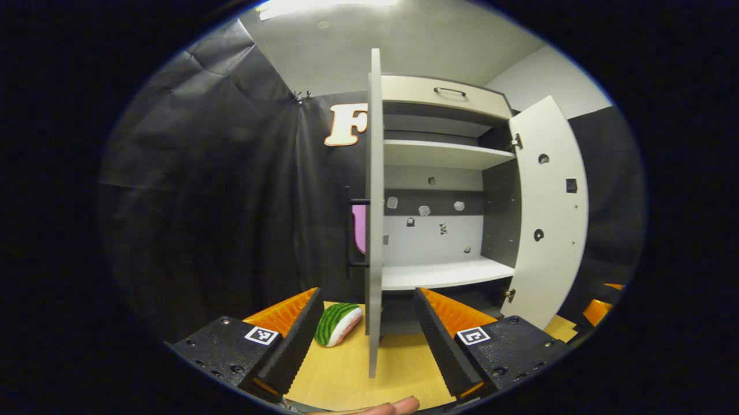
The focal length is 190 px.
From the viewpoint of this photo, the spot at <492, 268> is 0.506 m away.
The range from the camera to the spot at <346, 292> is 0.932 m.
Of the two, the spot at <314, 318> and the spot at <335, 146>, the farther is the spot at <335, 146>.
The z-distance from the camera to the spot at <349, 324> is 0.573 m.
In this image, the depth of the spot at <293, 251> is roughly 0.915 m.
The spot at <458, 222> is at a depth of 0.707 m.
